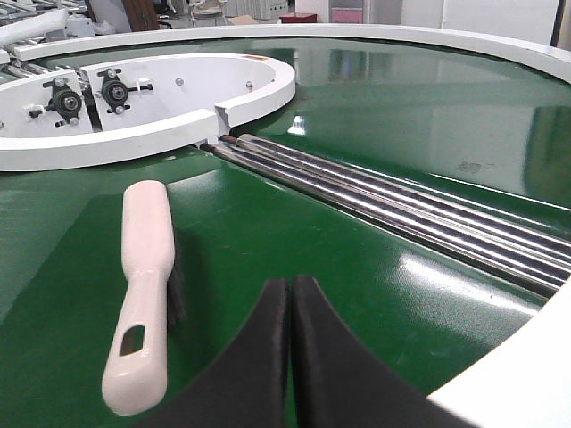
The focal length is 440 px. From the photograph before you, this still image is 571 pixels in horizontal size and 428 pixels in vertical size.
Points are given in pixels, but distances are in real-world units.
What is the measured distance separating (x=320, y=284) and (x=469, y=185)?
247mm

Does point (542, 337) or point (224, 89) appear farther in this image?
point (224, 89)

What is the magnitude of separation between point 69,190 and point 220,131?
0.24 metres

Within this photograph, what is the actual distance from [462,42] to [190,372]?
1.13 meters

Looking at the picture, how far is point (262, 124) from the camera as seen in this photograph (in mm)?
737

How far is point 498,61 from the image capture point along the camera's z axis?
1.02 m

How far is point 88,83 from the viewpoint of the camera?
1039 mm

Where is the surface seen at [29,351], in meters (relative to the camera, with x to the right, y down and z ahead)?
(-0.182, 0.109, 0.315)

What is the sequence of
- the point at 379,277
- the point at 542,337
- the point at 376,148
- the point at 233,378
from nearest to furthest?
1. the point at 233,378
2. the point at 542,337
3. the point at 379,277
4. the point at 376,148

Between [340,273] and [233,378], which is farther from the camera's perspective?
[340,273]

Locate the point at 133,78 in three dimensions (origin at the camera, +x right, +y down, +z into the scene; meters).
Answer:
(-0.376, -0.300, 1.093)

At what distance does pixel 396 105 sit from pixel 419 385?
1.933 ft

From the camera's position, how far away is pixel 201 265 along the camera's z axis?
1.288 ft

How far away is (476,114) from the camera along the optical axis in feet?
2.32

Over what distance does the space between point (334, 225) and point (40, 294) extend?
0.873 ft

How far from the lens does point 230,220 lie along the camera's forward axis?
1.497 feet

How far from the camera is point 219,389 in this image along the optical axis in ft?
0.23

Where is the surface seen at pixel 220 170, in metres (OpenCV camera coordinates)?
(-0.084, -0.037, 0.570)

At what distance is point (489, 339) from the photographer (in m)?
0.29

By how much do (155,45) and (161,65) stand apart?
1.844 ft

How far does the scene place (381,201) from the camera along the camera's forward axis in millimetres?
478

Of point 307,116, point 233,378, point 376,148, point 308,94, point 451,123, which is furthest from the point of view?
point 308,94

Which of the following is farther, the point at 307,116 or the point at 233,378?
the point at 307,116
